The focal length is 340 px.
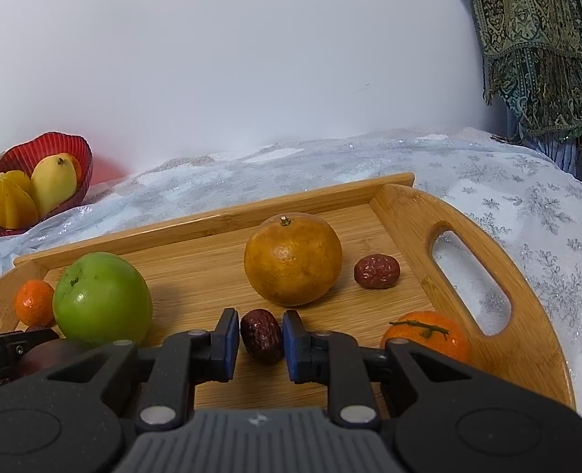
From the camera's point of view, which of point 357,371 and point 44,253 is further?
point 44,253

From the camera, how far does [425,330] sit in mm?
128

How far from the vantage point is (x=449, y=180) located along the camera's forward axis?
32.1 cm

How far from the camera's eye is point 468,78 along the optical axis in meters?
0.546

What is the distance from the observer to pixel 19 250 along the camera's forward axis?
0.311 metres

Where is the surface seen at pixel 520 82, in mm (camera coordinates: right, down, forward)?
(361, -233, 402)

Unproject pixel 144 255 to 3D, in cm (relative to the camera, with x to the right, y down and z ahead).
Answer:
(-12.0, 1.5, 26.3)

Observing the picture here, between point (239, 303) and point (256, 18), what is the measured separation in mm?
480

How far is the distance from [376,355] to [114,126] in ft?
2.007

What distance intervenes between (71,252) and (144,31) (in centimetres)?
41.2

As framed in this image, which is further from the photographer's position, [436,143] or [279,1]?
[279,1]

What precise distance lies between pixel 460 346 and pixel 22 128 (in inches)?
30.07

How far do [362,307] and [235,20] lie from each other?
1.642ft

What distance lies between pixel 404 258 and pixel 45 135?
61.3cm

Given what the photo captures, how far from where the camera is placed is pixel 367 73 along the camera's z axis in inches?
21.17

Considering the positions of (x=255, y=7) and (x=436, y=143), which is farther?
(x=255, y=7)

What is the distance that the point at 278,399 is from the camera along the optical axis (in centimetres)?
14.5

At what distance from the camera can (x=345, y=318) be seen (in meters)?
0.181

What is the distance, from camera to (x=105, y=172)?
584 mm

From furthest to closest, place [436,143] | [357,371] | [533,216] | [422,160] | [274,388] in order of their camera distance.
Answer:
[436,143], [422,160], [533,216], [274,388], [357,371]

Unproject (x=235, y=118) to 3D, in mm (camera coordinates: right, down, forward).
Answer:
(-94, -204, 562)

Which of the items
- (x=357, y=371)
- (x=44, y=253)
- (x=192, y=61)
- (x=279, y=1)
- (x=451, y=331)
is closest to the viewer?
(x=357, y=371)

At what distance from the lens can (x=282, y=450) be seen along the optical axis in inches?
1.90
